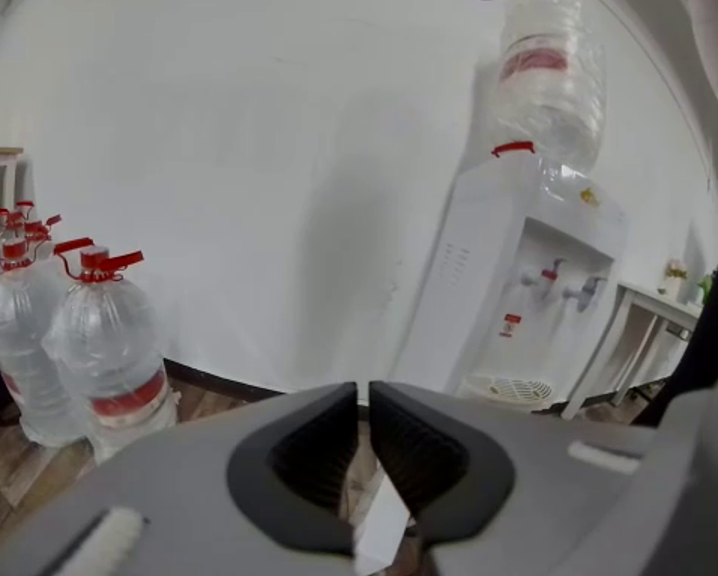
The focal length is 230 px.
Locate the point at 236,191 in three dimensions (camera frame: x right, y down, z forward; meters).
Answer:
(-0.292, -0.227, 0.468)

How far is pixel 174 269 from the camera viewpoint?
1.689 ft

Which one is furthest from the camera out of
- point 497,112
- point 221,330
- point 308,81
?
point 221,330

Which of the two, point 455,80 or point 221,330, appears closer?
point 455,80

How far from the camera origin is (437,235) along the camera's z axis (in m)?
0.536

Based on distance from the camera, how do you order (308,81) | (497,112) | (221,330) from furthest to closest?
(221,330) → (308,81) → (497,112)

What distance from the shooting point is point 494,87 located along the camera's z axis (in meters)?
0.351

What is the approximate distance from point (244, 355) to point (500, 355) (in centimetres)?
64.5

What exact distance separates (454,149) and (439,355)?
0.474 metres

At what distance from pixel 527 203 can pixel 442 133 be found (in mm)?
326

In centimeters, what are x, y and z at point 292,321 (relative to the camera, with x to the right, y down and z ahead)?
(-17.7, 8.9, 58.3)

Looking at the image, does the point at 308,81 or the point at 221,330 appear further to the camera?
the point at 221,330

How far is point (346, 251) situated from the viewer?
535 mm

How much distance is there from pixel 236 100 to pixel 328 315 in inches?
23.11

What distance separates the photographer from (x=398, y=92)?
416 millimetres

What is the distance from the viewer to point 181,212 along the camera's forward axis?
0.469 m

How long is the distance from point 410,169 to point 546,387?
56.0 cm

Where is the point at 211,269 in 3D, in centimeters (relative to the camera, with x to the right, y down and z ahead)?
(-38.6, -4.3, 52.4)

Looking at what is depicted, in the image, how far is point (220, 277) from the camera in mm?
532

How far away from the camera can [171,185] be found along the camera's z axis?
443 mm

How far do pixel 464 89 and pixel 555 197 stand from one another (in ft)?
1.329

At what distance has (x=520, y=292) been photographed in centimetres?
32.5

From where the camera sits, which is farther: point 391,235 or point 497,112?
point 391,235
